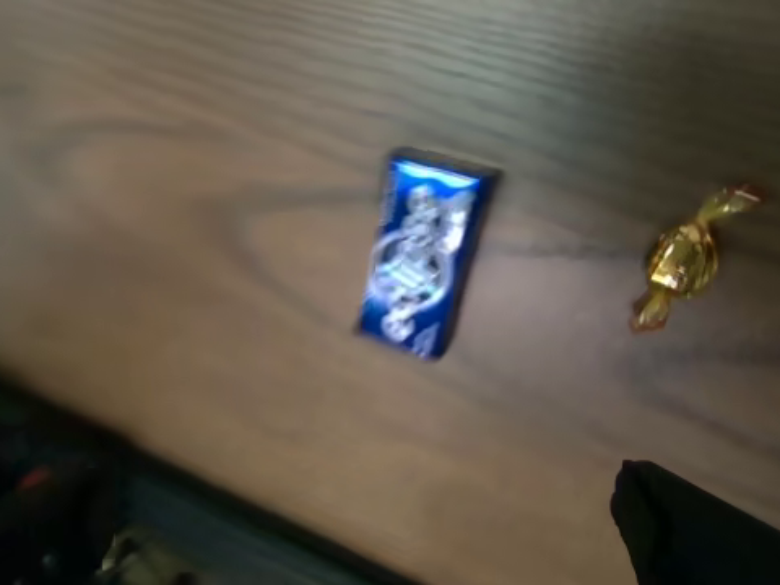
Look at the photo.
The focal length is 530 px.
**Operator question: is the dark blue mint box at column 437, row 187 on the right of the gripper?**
yep

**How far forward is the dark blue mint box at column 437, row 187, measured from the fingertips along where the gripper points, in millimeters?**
119

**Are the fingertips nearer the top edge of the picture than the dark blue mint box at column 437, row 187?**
nope

